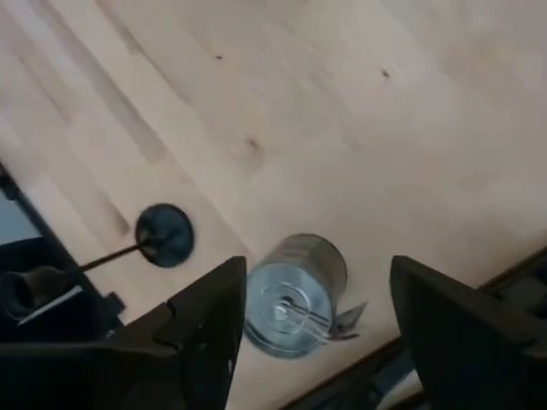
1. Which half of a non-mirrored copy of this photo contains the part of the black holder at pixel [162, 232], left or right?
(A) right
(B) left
B
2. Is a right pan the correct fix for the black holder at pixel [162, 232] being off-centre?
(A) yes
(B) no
B
